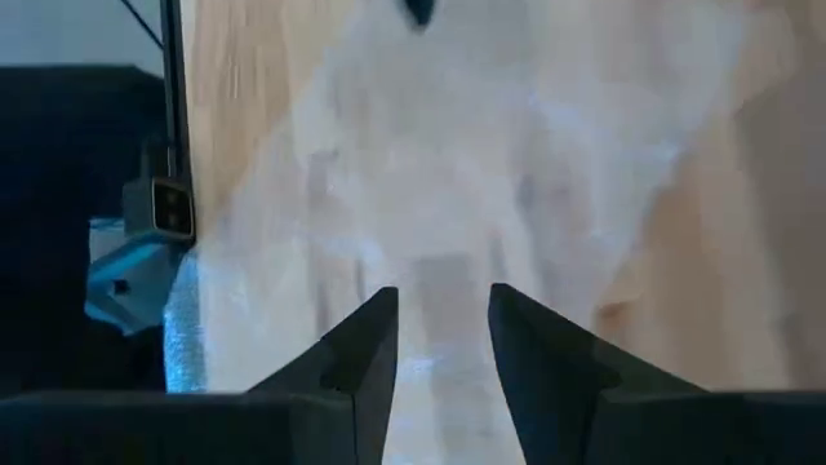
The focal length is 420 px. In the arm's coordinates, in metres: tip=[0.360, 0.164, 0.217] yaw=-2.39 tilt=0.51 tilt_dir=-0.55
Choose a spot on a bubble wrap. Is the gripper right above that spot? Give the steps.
Bubble wrap: at (518, 142)
Going straight down, the gripper lands at: (466, 293)
Gap right in the picture ≈ 0.043 m
Gap up in the picture ≈ 0.122 m
Picture right, in the arm's axes = (cos(yaw), sin(yaw)) = (cos(-2.39), sin(-2.39)) = (-0.731, -0.683)
Picture up, in the arm's axes = (-sin(yaw), cos(yaw)) = (0.683, -0.731)
Move = gap right · picture right + gap up · picture up = 0.043 · (-0.731, -0.683) + 0.122 · (0.683, -0.731) = (0.052, -0.119) m
New position = tip + move = (0.360, 0.164) + (0.052, -0.119) = (0.412, 0.045) m
Distance to move = √(0.052² + (-0.119)²) = 0.130 m
Lined up (within 0.02 m)? 0.130 ≥ 0.02, so no
